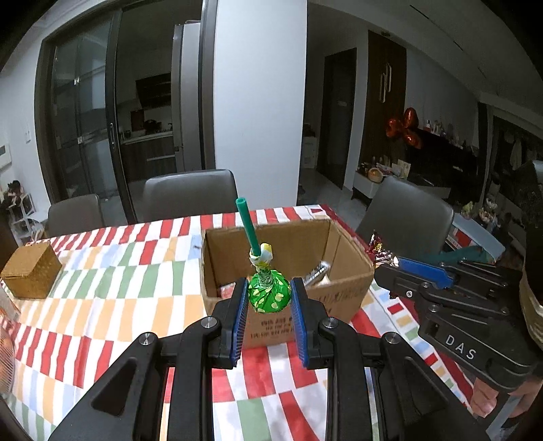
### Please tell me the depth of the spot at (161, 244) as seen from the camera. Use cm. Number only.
52.4

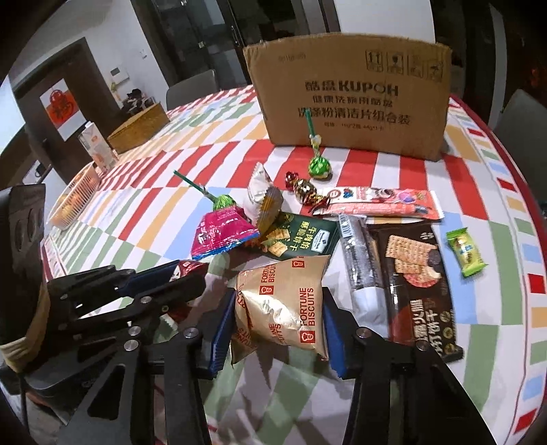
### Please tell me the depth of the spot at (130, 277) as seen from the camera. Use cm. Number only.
12.4

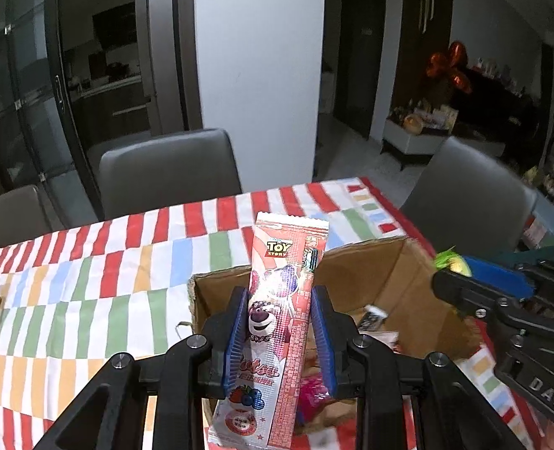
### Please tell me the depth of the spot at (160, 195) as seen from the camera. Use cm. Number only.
60.1

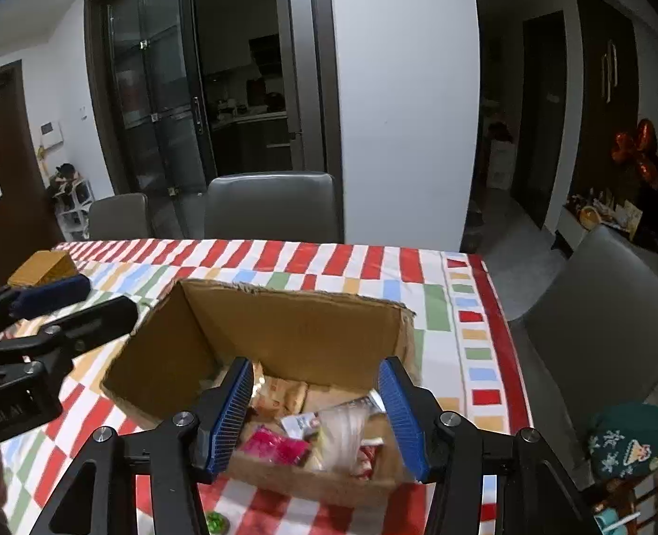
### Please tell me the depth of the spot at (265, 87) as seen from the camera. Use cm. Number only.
300.7

